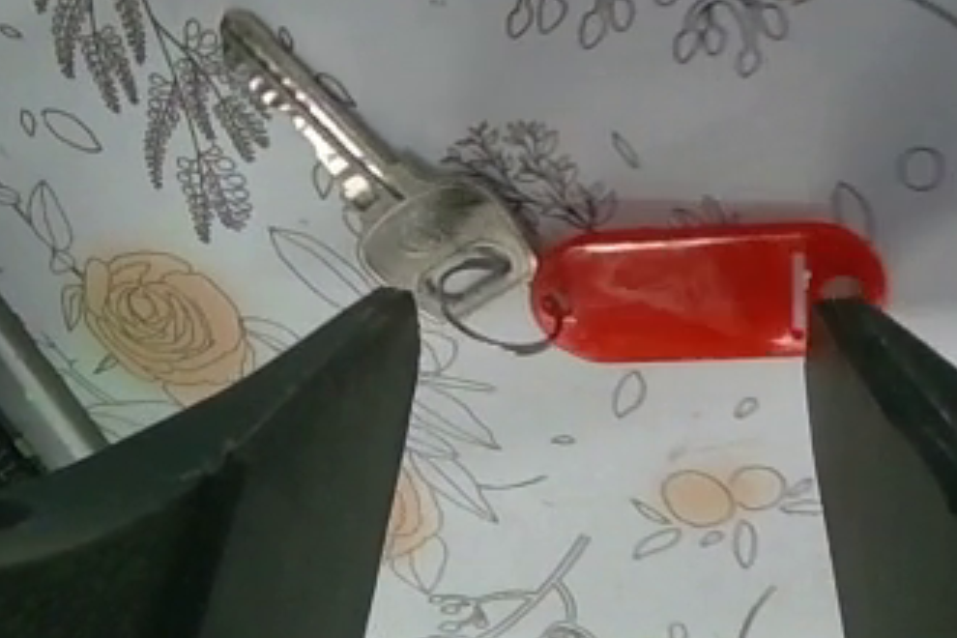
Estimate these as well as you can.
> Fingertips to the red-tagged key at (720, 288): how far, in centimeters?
roughly 1.7 centimeters
